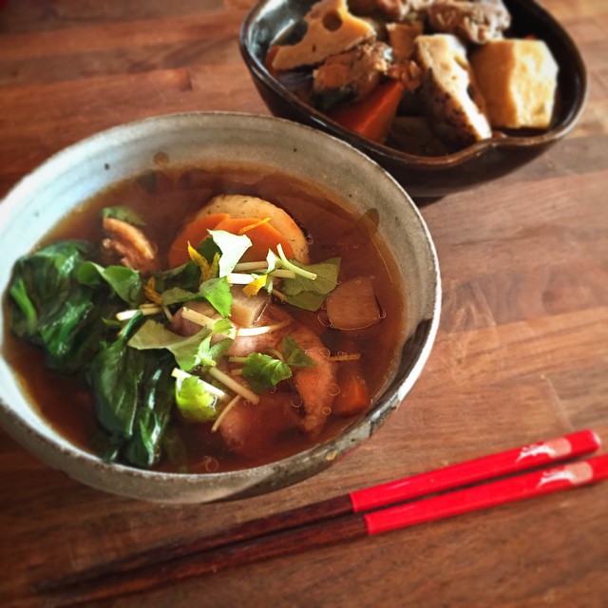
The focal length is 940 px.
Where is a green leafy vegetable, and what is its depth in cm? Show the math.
Pixel: (132, 397)
Edges: (126, 325), (142, 465)
Apparent size = √((142 − 126)² + (465 − 325)²) = 141 px
Physical size ≈ 4.5 cm
Distance from the camera = focal length × physical size ÷ apparent size = 940 × 4.5 ÷ 141 = 30.0 cm
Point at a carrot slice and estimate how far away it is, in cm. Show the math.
Pixel: (256, 237)
Edges: (221, 220), (293, 254)
Apparent size = √((293 − 221)² + (254 − 220)²) = 80 px
Physical size ≈ 2.8 cm
Distance from the camera = focal length × physical size ÷ apparent size = 940 × 2.8 ÷ 80 = 32.9 cm
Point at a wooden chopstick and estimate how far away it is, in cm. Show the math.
Pixel: (348, 518)
Edges: (44, 586), (606, 457)
Apparent size = √((606 − 44)² + (586 − 457)²) = 577 px
Physical size ≈ 19.5 cm
Distance from the camera = focal length × physical size ÷ apparent size = 940 × 19.5 ÷ 577 = 31.8 cm
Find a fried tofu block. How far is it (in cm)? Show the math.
Pixel: (517, 83)
Edges: (499, 41), (536, 127)
Apparent size = √((536 − 499)² + (127 − 41)²) = 94 px
Physical size ≈ 3.9 cm
Distance from the camera = focal length × physical size ÷ apparent size = 940 × 3.9 ÷ 94 = 39.0 cm
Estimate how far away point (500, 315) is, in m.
0.377
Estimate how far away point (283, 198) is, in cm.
34.7
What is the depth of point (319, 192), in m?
0.343
